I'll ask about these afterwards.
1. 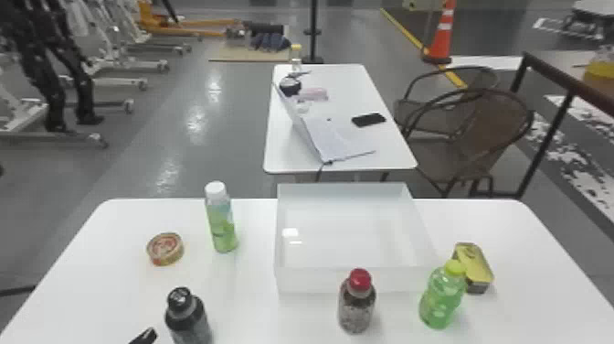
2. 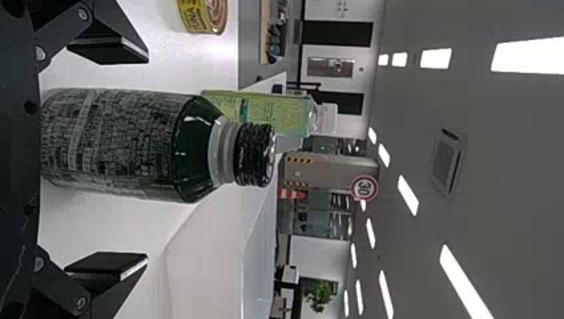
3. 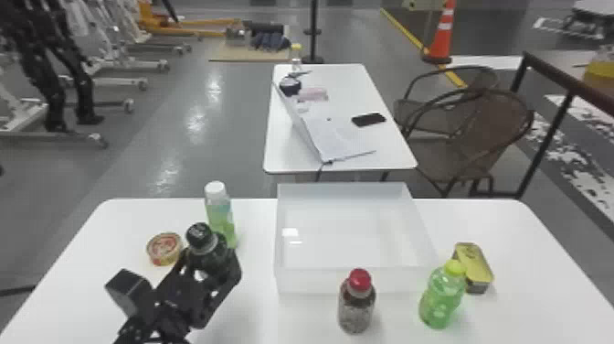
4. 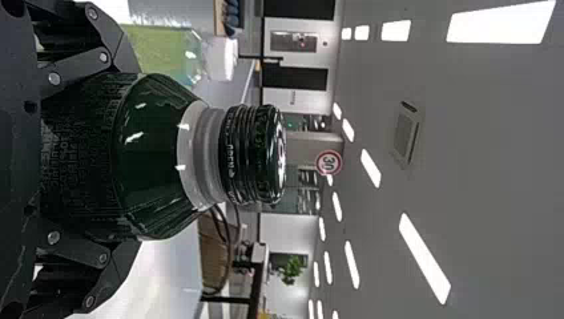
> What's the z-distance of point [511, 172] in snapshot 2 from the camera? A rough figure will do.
2.6 m
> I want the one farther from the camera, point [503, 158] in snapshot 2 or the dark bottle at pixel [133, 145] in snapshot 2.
point [503, 158] in snapshot 2
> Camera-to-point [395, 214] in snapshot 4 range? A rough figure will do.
4.2 m
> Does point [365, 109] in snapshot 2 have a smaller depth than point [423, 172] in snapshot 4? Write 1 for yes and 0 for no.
0
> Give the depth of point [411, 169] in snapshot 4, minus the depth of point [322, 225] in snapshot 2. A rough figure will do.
-7.8 m
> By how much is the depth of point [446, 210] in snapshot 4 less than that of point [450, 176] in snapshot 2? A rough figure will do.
0.8 m
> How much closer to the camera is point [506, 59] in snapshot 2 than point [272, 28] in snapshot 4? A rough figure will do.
7.3 m
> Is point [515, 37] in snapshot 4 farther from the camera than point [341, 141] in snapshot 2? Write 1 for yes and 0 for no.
0
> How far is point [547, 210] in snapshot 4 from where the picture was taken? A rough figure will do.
1.8 m
